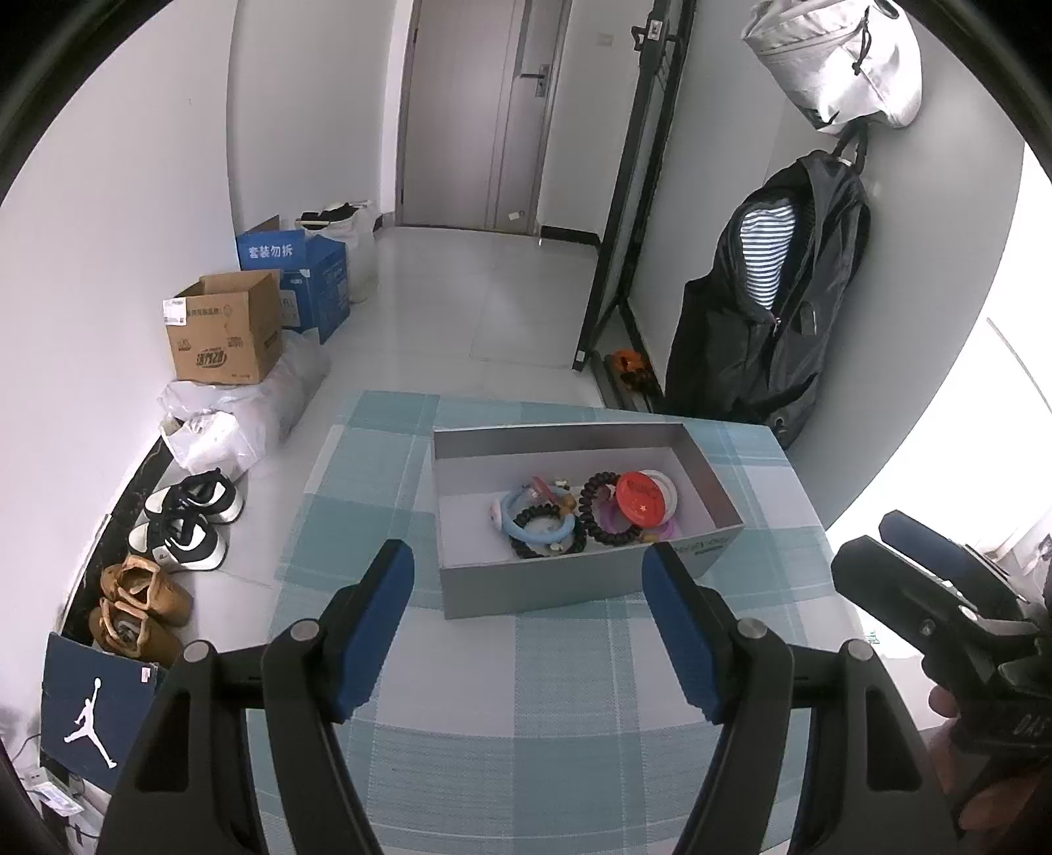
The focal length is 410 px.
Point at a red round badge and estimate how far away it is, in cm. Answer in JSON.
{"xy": [640, 498], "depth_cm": 26.9}
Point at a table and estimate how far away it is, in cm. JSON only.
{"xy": [558, 691], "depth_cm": 19.6}
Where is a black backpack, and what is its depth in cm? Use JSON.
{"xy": [768, 310], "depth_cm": 40.4}
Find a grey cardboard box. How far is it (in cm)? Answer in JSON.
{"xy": [538, 589], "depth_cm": 21.0}
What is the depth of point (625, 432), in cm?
27.8
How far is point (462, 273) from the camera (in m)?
1.63
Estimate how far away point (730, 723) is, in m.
0.05
